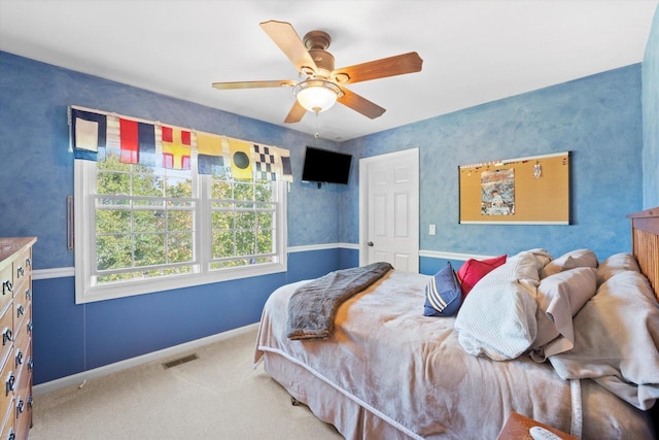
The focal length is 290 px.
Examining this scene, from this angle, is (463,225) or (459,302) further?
(463,225)

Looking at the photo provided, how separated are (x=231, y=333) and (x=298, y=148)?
2391 millimetres

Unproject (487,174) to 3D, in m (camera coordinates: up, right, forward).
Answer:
(0.47, 1.63, 3.01)

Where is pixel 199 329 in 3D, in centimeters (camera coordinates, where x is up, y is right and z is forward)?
(-112, -133, 299)

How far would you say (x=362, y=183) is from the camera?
4.18 m

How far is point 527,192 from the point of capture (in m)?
2.76

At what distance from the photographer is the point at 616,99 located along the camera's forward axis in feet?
7.60

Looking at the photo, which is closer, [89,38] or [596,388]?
[596,388]

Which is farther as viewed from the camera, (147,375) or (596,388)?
(147,375)

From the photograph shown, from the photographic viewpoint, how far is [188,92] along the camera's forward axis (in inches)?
108

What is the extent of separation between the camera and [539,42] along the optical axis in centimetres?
196

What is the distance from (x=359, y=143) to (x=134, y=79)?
2720mm

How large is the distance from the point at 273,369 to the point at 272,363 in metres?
0.04

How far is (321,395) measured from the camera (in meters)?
1.83

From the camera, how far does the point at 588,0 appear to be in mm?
1600

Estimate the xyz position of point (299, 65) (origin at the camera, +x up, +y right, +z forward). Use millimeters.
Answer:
(895, -176, 1694)

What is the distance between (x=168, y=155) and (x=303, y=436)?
252 cm

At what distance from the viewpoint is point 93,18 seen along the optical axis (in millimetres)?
1728

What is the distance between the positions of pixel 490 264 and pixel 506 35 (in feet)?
4.83

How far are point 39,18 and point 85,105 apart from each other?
751 mm

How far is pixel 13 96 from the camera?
211cm

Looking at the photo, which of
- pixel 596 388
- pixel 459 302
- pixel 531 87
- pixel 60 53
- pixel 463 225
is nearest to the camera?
pixel 596 388

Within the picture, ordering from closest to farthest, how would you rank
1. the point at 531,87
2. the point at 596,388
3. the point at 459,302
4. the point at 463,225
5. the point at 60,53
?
1. the point at 596,388
2. the point at 459,302
3. the point at 60,53
4. the point at 531,87
5. the point at 463,225
